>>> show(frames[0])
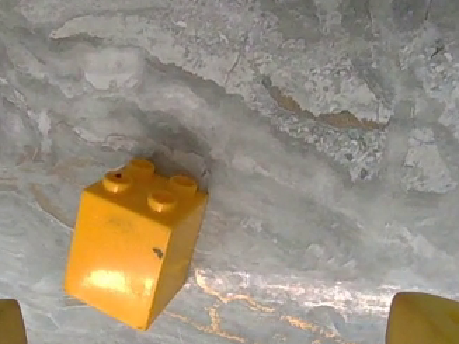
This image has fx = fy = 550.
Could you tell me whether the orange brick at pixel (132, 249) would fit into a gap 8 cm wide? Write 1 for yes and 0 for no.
1
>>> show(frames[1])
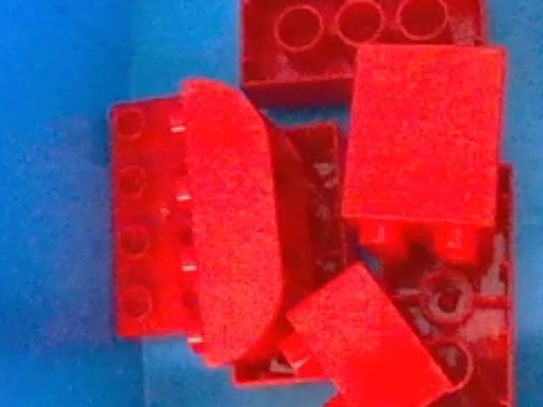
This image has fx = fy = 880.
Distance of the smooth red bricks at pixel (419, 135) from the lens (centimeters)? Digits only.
18.1
